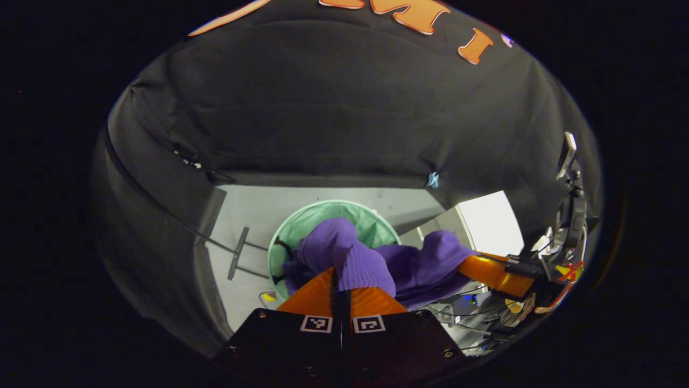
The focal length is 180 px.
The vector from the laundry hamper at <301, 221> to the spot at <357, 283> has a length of 39.0 cm.
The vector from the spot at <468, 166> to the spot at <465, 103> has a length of 52.2 cm.
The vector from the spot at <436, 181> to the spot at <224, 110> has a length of 132.2 cm.
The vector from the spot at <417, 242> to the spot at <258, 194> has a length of 88.9 cm.
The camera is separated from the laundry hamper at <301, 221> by 48.2 cm.
